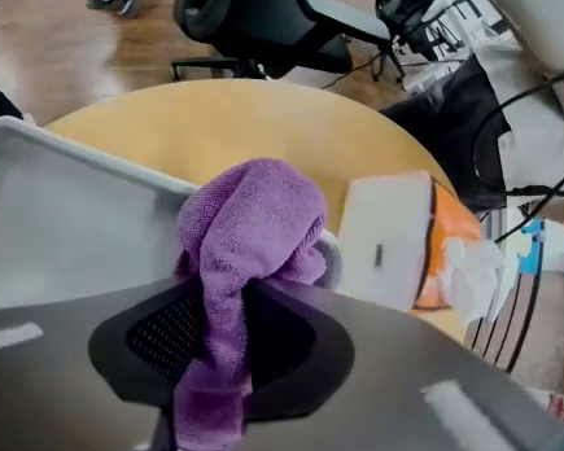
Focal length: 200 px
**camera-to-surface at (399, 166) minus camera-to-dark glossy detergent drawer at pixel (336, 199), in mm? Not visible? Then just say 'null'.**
null

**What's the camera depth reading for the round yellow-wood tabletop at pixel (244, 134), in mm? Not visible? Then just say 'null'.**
137

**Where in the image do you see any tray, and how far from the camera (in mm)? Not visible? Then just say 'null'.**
(62, 231), 75 millimeters

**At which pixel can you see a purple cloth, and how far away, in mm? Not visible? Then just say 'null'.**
(250, 222), 97 millimeters

